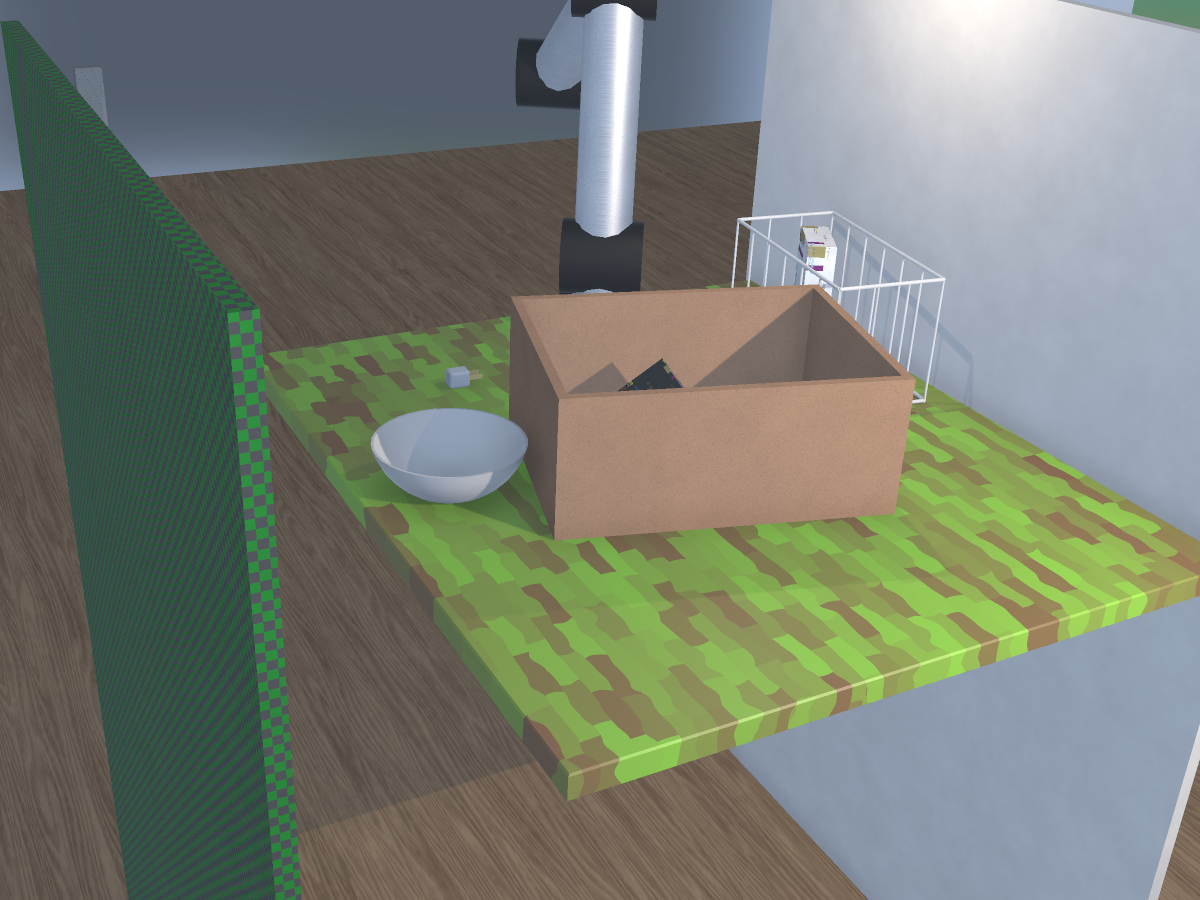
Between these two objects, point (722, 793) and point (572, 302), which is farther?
point (722, 793)

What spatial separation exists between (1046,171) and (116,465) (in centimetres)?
112.2

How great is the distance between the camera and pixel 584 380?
1.777 m

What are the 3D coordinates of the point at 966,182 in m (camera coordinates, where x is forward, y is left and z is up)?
(1.820, -0.475, 0.347)

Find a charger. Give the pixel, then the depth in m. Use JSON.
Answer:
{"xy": [460, 377], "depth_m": 1.867}

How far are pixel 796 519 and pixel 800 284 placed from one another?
0.404m

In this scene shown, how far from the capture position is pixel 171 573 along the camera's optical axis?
1.242m

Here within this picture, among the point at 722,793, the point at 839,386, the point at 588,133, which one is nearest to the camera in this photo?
the point at 839,386

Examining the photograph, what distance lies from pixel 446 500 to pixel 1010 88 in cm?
85.4

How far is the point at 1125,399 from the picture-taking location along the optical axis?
1651mm

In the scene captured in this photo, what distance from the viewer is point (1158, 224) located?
1.563m

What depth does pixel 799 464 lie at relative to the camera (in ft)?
5.114

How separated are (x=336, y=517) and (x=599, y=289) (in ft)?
5.027

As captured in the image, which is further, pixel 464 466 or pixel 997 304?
pixel 997 304

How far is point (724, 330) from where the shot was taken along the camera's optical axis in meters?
1.789

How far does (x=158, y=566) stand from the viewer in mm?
1304

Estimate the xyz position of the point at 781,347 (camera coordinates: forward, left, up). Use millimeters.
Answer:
(1818, -235, 133)

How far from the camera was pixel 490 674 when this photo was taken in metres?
1.312
